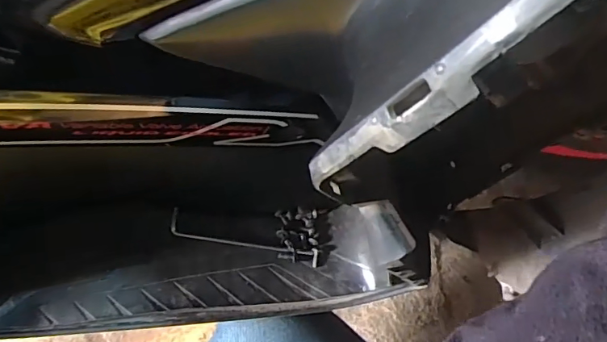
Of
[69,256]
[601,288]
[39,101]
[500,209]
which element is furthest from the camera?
[69,256]

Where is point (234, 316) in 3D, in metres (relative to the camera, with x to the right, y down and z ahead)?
(-0.063, 0.133, 0.446)

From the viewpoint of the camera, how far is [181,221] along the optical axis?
46.6 centimetres

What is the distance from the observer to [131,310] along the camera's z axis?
422 mm

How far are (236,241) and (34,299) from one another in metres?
0.177

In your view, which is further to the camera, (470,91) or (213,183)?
(213,183)

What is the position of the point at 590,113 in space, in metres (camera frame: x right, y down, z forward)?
(0.175, -0.035, 0.298)

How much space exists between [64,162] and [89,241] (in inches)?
3.78

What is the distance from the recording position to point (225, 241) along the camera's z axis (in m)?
0.469

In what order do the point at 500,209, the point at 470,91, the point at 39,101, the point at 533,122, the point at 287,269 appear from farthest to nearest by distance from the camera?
the point at 287,269 → the point at 500,209 → the point at 533,122 → the point at 39,101 → the point at 470,91

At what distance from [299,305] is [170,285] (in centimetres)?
11.9

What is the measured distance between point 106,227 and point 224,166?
22.3 centimetres

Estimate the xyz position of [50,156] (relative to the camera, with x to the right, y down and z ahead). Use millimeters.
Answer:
(-280, -17, 541)

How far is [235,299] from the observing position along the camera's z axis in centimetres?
45.0

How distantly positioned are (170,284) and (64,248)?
172 mm

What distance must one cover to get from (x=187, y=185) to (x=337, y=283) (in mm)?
171

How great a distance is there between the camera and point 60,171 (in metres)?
0.535

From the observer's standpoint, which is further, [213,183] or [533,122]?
[213,183]

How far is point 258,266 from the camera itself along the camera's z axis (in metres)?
0.465

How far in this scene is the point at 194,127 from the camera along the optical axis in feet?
1.145

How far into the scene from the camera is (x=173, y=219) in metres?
0.463

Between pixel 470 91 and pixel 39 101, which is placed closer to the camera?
pixel 470 91

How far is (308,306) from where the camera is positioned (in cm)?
45.5
